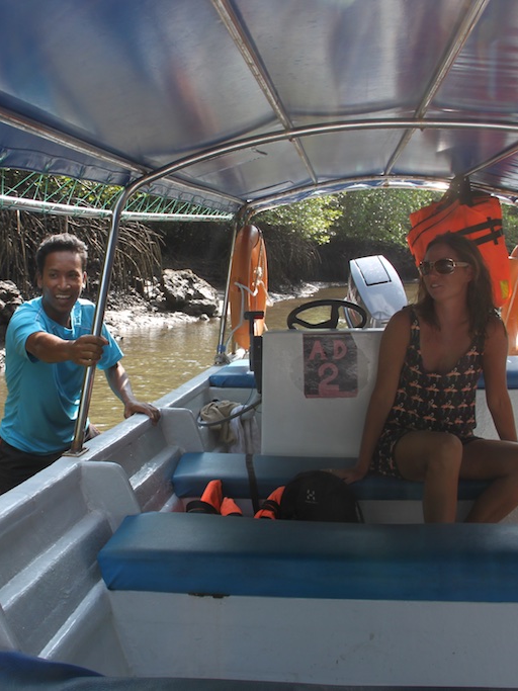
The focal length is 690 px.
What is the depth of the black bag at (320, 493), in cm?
234.0
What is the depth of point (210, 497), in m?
2.57
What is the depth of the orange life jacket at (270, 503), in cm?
244.1
